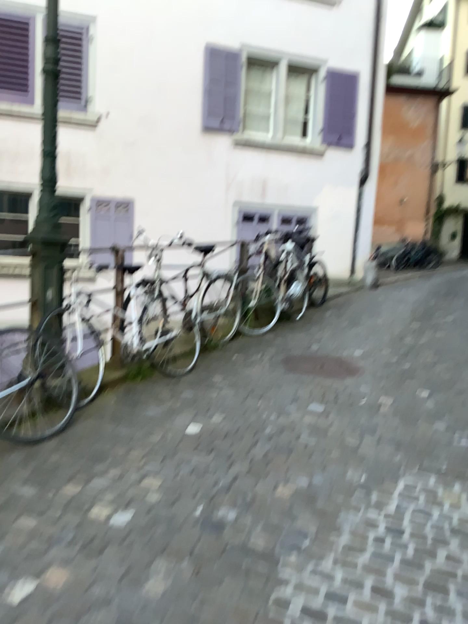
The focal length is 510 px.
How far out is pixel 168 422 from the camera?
3113 mm

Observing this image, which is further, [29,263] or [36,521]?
[29,263]

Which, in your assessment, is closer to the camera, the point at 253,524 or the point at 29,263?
the point at 253,524

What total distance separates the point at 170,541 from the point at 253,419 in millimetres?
1287

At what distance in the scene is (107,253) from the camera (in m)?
3.92

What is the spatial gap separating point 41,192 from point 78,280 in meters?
0.60

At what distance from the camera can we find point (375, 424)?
10.6 ft

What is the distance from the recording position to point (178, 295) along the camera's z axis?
13.9ft

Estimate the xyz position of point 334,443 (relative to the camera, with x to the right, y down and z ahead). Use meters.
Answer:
(0.58, 0.79, 2.94)

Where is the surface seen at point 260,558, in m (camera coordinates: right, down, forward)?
(0.10, 0.95, 1.93)

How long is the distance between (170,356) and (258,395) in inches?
40.9

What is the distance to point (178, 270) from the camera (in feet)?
14.3

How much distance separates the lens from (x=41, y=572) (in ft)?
5.94

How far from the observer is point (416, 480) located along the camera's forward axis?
2576 millimetres

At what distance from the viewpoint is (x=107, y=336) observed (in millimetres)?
3686

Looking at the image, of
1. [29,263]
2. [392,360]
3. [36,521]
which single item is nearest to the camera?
[36,521]

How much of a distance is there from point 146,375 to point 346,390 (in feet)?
4.96

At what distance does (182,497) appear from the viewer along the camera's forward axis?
2.32 meters

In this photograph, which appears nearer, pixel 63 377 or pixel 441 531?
pixel 441 531

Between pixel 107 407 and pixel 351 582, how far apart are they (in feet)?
6.32

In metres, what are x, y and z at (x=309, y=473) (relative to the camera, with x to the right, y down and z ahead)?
(0.39, 0.85, 2.60)

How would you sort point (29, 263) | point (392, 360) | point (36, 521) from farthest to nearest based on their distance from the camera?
1. point (392, 360)
2. point (29, 263)
3. point (36, 521)

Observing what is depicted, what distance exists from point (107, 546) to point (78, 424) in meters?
1.14
